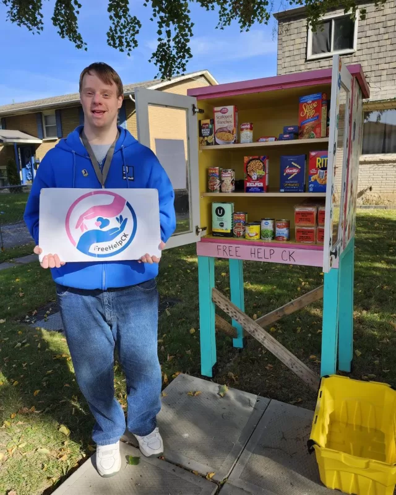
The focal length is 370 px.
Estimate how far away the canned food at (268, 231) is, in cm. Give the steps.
Edges: (267, 218), (267, 241)
Physical size ≈ 17.4 cm
Size in pixels = 241 - 218 = 23 px
Depth = focal length × physical size / size in pixels = 370 × 17.4 / 23 = 279.9 cm
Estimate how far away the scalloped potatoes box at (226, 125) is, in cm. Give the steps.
Edges: (225, 106), (226, 144)
Physical size ≈ 29.2 cm
Size in pixels = √((226 - 225)² + (144 - 106)²) = 38 px
Depth = focal length × physical size / size in pixels = 370 × 29.2 / 38 = 284.3 cm
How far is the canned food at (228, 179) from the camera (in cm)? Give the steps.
Edges: (227, 169), (227, 192)
Physical size ≈ 18.9 cm
Size in pixels = 192 - 169 = 23 px
Depth = focal length × physical size / size in pixels = 370 × 18.9 / 23 = 304.0 cm
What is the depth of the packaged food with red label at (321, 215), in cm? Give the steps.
Edges: (321, 206), (320, 227)
Physical size ≈ 14.6 cm
Size in pixels = √((321 - 320)² + (227 - 206)²) = 21 px
Depth = focal length × physical size / size in pixels = 370 × 14.6 / 21 = 257.2 cm
